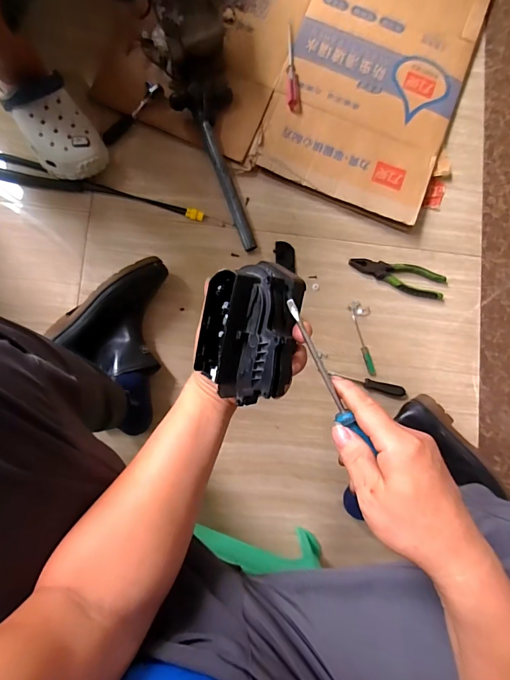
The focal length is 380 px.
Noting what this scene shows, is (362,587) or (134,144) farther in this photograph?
(134,144)

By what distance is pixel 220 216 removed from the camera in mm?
757

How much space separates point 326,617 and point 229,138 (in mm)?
794

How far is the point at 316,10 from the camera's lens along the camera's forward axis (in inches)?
32.15

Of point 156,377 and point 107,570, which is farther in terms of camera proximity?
point 156,377

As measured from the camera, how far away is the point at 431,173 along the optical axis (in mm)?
784

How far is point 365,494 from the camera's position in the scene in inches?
10.80

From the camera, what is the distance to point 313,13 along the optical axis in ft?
2.68

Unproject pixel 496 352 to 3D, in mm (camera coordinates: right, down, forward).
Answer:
(499, 26, 788)

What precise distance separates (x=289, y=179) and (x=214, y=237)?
192 millimetres

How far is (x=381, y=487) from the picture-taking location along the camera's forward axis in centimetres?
26.7

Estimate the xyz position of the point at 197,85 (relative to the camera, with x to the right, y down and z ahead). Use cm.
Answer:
(-10.7, -47.7, 71.2)

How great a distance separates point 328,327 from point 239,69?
1.862ft

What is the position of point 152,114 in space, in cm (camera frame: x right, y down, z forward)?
(-20.4, -44.9, 75.7)

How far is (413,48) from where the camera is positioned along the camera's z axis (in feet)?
2.72

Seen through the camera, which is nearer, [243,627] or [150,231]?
[243,627]

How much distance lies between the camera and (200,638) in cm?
32.3

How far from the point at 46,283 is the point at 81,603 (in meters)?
0.60

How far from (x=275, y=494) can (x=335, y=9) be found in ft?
3.34

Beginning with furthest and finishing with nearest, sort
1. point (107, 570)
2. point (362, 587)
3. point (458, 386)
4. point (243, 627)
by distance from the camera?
point (458, 386)
point (362, 587)
point (243, 627)
point (107, 570)

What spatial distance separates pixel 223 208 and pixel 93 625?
0.67 m

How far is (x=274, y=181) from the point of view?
77.1 centimetres

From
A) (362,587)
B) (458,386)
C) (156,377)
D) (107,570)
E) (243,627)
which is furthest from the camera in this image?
(458,386)
